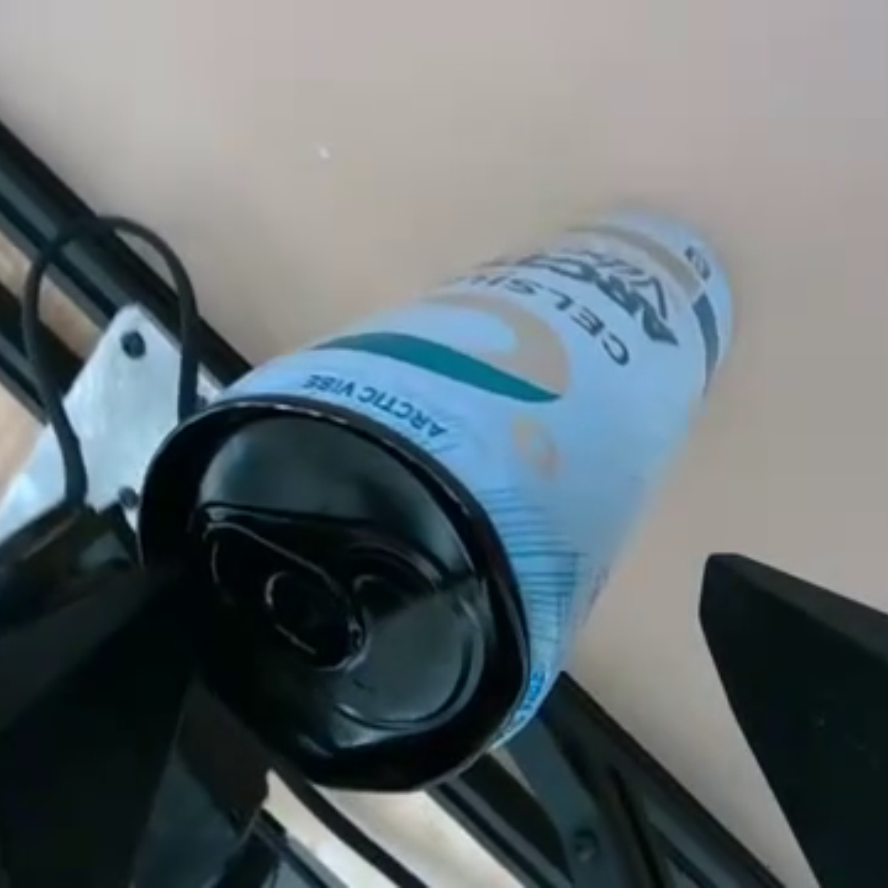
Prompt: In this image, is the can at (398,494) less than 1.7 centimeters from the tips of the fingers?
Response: no

